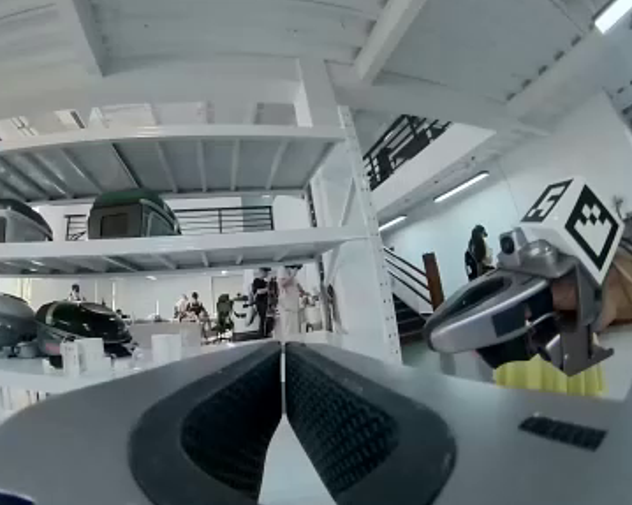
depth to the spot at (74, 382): 57.0 centimetres
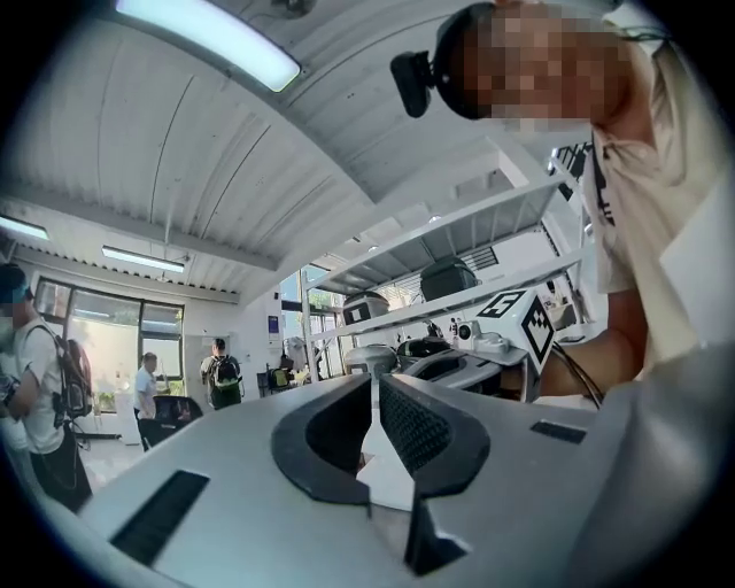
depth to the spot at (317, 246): 234.0 centimetres
